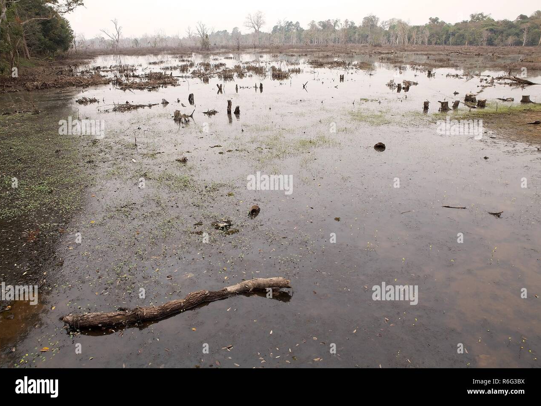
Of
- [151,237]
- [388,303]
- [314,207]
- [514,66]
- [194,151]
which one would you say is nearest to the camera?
[388,303]

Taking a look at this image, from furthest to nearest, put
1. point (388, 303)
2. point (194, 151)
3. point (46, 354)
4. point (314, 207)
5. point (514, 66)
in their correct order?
point (514, 66), point (194, 151), point (314, 207), point (388, 303), point (46, 354)

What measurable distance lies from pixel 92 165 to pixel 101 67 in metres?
46.0

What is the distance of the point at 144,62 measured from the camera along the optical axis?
6285cm

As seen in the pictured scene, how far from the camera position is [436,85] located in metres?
32.7

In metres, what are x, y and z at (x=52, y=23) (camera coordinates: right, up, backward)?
(-32.87, 26.94, -48.30)

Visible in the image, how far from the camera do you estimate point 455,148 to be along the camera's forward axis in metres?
15.4

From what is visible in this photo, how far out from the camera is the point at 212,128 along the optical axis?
19086 mm

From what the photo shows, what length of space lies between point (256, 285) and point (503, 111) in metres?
23.1

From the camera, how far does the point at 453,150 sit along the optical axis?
1506 cm

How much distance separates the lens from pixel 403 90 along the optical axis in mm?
30294

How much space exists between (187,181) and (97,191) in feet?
10.4

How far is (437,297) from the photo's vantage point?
7.00 m

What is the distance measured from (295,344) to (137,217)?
6.44m

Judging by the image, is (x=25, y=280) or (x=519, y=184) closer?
(x=25, y=280)

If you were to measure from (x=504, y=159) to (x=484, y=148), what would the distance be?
1.62 m

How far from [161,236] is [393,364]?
21.3ft

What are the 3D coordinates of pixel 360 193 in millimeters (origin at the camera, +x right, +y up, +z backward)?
(3162, 337, -11359)

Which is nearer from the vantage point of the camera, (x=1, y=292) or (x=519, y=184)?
(x=1, y=292)

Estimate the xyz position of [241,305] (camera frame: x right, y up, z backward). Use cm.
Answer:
(-63, -218, -685)

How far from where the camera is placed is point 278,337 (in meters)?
6.05

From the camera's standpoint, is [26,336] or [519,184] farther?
[519,184]

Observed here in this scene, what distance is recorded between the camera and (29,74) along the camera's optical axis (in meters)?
35.8
